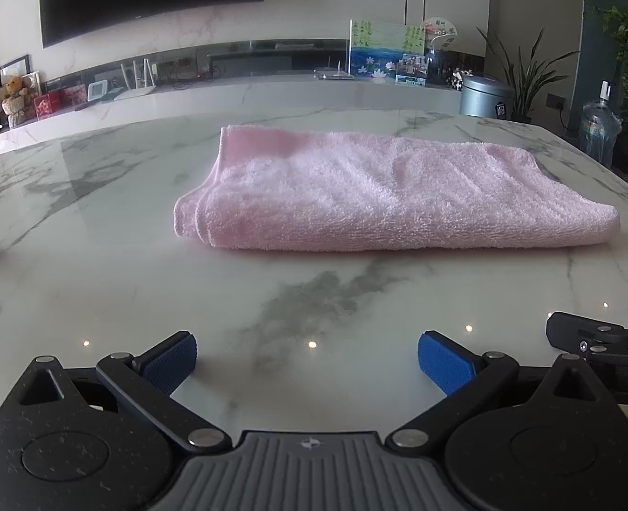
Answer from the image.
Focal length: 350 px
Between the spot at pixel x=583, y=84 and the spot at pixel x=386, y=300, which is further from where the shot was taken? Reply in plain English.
Between the spot at pixel x=386, y=300 and the spot at pixel x=583, y=84, the one lying at greater depth is the spot at pixel x=583, y=84.
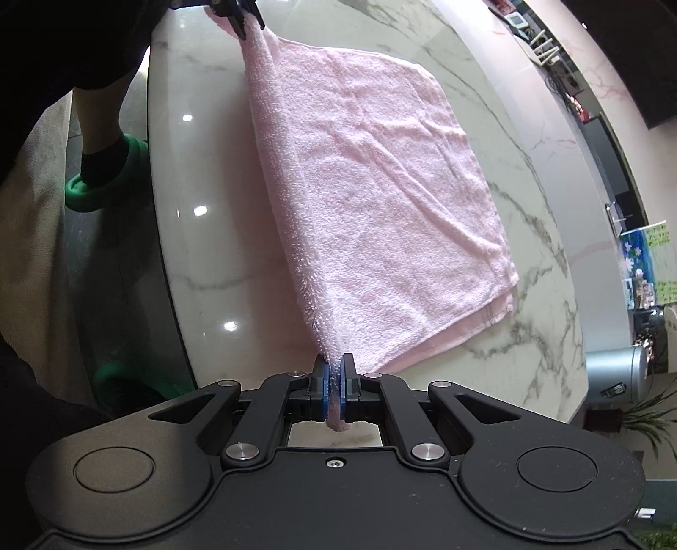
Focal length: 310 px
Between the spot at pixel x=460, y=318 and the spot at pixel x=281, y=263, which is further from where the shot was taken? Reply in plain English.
Between the spot at pixel x=281, y=263 and the spot at pixel x=460, y=318, the one lying at greater depth is the spot at pixel x=460, y=318.
